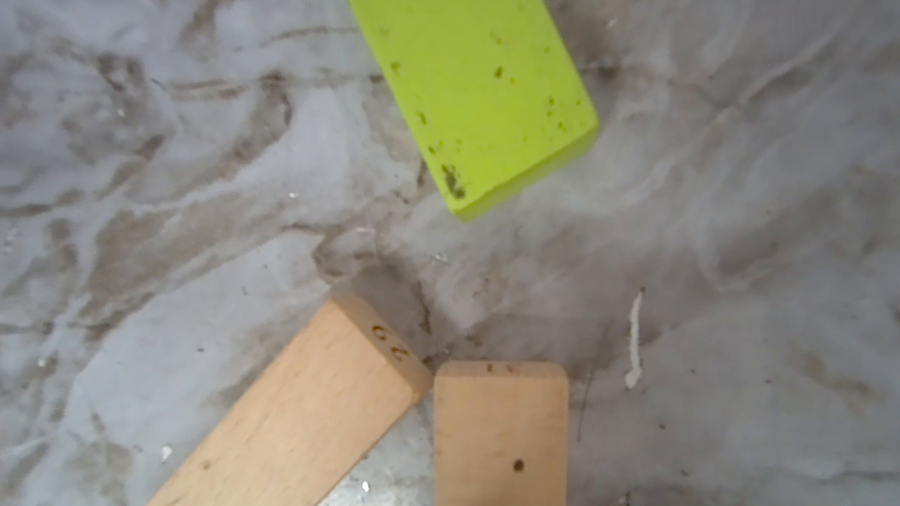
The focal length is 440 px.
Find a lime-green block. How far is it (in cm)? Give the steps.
Position in the image: (450, 10)
Edge pixels: (385, 78), (542, 2)
Apparent size = √((542 - 385)² + (78 - 2)²) = 174 px
Actual size ≈ 2.9 cm
Distance = focal length × actual size / apparent size = 440 × 2.9 / 174 = 7.3 cm
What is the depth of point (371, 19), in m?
0.08
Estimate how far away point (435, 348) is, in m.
0.10
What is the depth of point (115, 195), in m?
0.10
